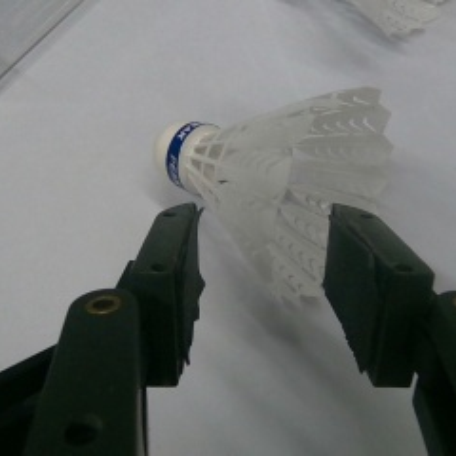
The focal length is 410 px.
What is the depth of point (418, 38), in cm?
17.2
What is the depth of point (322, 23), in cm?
18.7
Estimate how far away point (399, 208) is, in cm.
14.3
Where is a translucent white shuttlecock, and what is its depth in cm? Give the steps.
Location: (244, 175)
Opposite edges: (268, 115), (305, 301)
Apparent size = sqrt((305 - 268)^2 + (301 - 115)^2) = 190 px
Physical size ≈ 5.9 cm
Depth = focal length * physical size / apparent size = 410 * 5.9 / 190 = 12.7 cm
